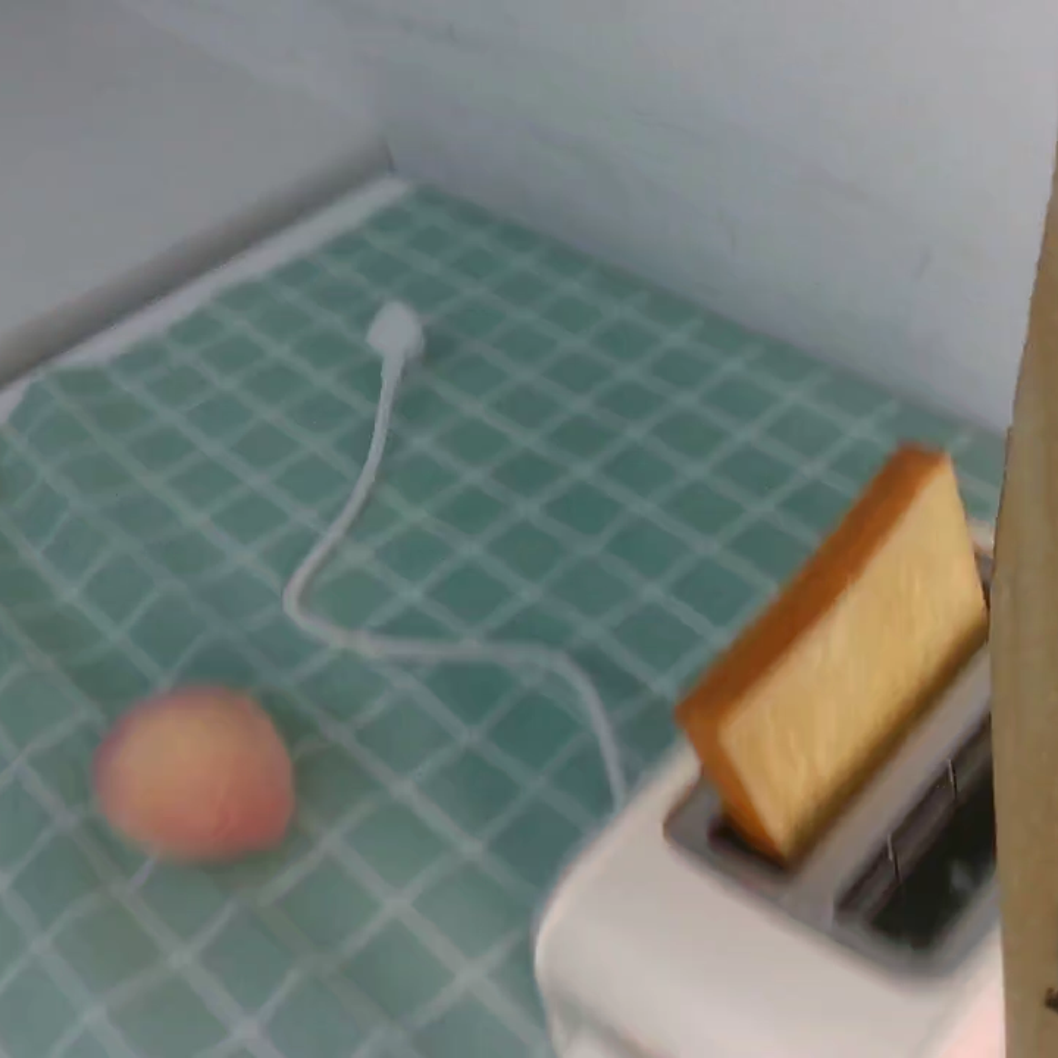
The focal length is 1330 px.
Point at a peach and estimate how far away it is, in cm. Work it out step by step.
Pixel: (196, 795)
Endpoints: (184, 688), (200, 862)
Size in the image = sqrt((200 - 184)^2 + (862 - 688)^2) = 175 px
Physical size: about 7.2 cm
Depth = focal length * physical size / size in the image = 1330 * 7.2 / 175 = 54.7 cm
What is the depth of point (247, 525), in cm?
73.8
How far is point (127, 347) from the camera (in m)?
0.878
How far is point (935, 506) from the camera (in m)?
0.374
